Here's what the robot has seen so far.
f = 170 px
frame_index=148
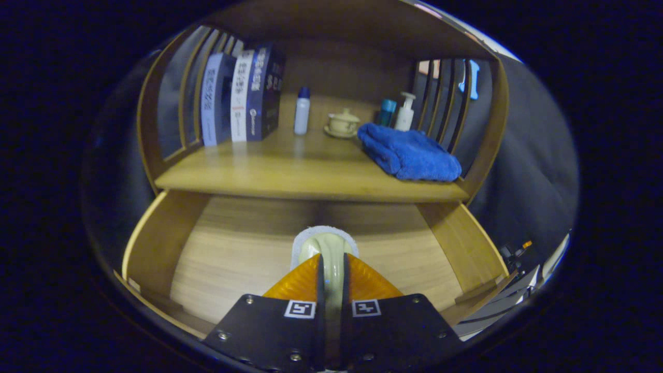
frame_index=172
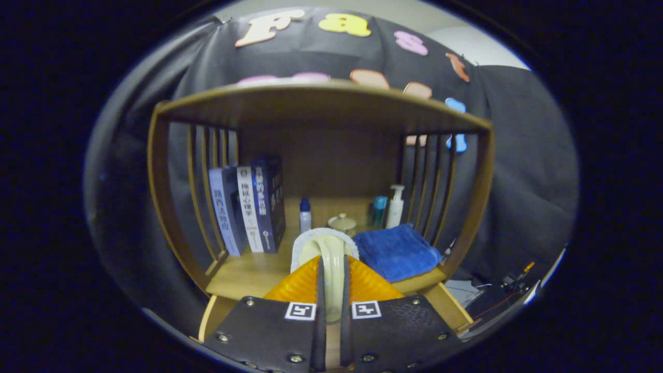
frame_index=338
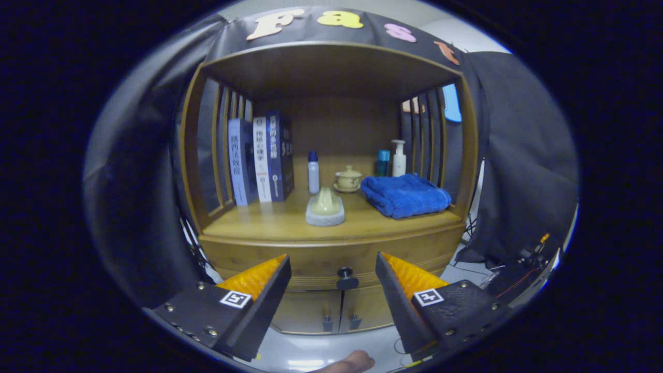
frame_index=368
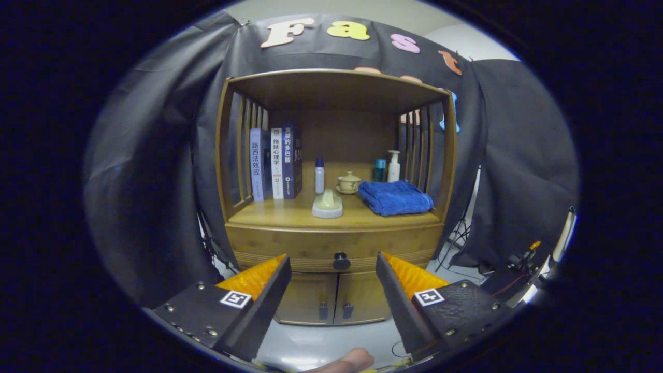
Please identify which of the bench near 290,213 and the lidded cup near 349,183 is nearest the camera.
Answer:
The bench.
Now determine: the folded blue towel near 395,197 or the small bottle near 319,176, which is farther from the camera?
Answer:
The small bottle.
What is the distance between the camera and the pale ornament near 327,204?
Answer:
39.7 cm.
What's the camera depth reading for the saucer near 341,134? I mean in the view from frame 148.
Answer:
38.5 cm.
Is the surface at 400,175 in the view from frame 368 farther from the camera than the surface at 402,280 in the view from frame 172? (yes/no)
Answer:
Yes.
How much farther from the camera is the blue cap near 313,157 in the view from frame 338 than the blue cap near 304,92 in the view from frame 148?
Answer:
15.4 cm.
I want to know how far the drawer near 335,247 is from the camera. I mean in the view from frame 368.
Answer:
36.1 cm.
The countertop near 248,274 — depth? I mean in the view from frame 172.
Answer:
30.4 cm.
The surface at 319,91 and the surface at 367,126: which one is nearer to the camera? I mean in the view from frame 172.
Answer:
The surface at 319,91.
